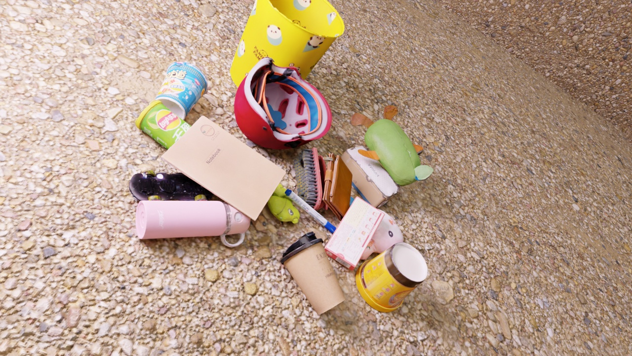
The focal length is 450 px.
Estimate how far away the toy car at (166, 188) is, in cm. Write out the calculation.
Edge pixels: (130, 192), (210, 191)
Actual span across the line of sight ≈ 14.9 cm
Span in the image = √((210 - 130)² + (192 - 191)²) = 80 px
Distance = focal length × actual span / span in the image = 450 × 14.9 / 80 = 83.8 cm
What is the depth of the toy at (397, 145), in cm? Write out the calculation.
Edge pixels: (358, 113), (405, 185)
Actual span across the line of sight ≈ 22.8 cm
Span in the image = √((405 - 358)² + (185 - 113)²) = 86 px
Distance = focal length × actual span / span in the image = 450 × 22.8 / 86 = 119.3 cm
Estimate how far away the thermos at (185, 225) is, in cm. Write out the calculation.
Edge pixels: (135, 216), (249, 226)
Actual span across the line of sight ≈ 20.7 cm
Span in the image = √((249 - 135)² + (226 - 216)²) = 114 px
Distance = focal length × actual span / span in the image = 450 × 20.7 / 114 = 81.7 cm
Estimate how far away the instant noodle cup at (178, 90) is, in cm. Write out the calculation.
Edge pixels: (196, 67), (166, 107)
Actual span across the line of sight ≈ 10.9 cm
Span in the image = √((196 - 166)² + (107 - 67)²) = 50 px
Distance = focal length × actual span / span in the image = 450 × 10.9 / 50 = 98.1 cm
